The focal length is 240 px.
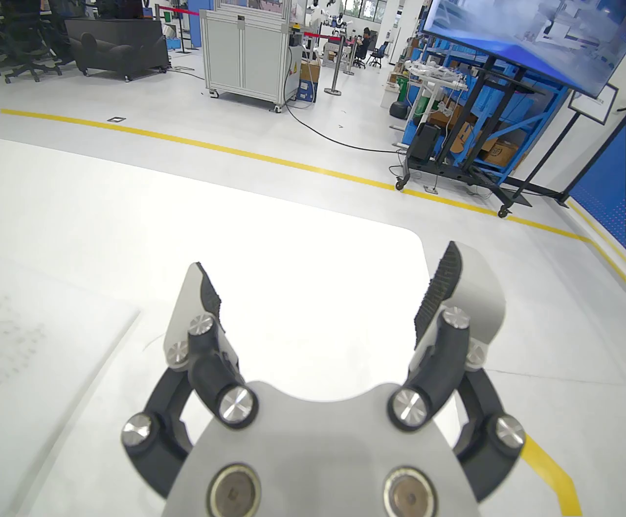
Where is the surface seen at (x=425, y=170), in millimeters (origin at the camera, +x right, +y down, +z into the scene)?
(953, -668, 2019)

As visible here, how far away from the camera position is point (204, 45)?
236.5 centimetres

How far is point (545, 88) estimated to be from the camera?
1742 millimetres

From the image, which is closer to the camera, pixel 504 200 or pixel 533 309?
pixel 533 309

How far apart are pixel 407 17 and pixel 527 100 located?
16.847ft

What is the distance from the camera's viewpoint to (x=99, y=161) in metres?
0.432

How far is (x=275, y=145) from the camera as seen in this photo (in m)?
2.131

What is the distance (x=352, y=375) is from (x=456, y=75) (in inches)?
114.21

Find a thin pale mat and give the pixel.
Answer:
[50, 342]

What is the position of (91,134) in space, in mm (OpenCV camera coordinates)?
(-1898, -946, 1793)

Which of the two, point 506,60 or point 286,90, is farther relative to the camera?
point 286,90

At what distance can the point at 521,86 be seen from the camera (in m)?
1.500

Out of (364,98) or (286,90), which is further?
(364,98)

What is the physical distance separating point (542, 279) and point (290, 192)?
1.818 meters

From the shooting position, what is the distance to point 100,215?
0.341 metres

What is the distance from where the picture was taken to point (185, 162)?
1712 mm

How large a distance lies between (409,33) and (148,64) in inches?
220.81

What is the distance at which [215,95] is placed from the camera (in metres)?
2.829
